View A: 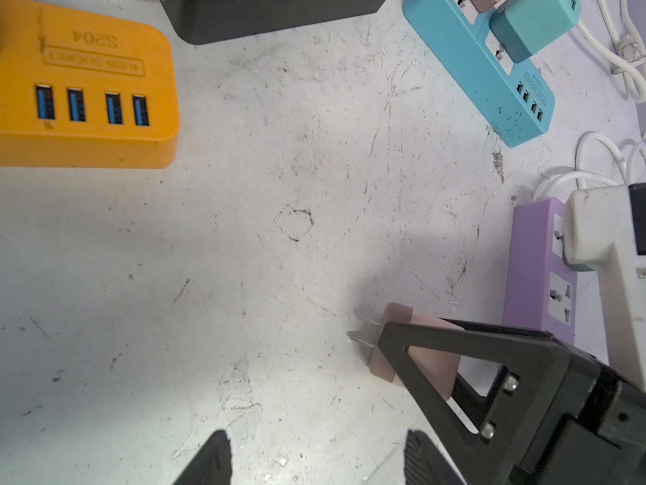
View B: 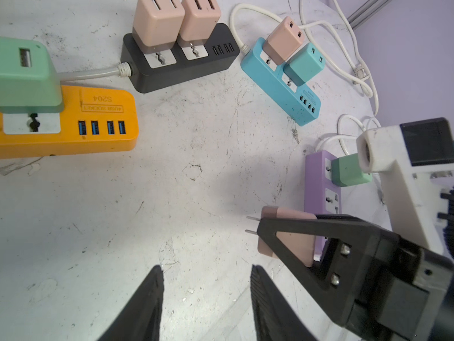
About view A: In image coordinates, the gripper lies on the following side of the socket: right.
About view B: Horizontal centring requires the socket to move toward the left.
